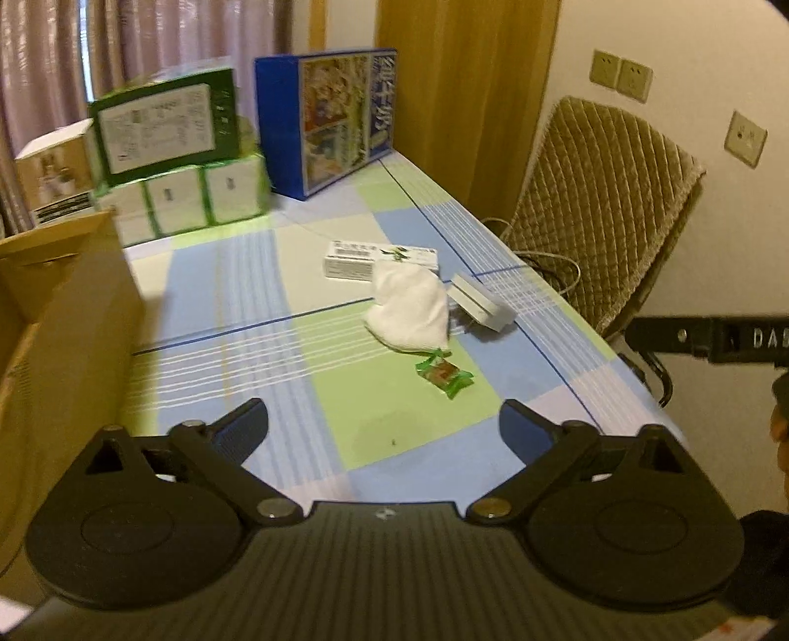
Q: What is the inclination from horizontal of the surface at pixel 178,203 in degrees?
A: 90°
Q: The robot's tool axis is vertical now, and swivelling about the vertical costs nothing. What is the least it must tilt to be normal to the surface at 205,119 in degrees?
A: 89°
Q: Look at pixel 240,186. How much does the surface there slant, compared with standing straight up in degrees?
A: 0°
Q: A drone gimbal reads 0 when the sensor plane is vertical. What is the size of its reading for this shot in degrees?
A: 45°
